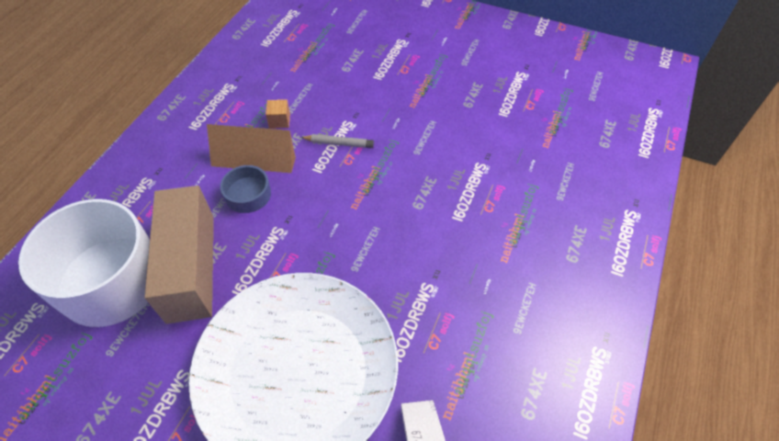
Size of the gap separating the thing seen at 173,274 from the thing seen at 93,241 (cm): 0.8
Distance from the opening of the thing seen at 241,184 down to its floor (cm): 2.7
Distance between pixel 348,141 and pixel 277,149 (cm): 12.7
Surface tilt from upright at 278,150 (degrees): 28
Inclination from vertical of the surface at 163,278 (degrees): 90
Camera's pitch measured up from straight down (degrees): 34
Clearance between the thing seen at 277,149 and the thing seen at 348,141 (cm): 4.0
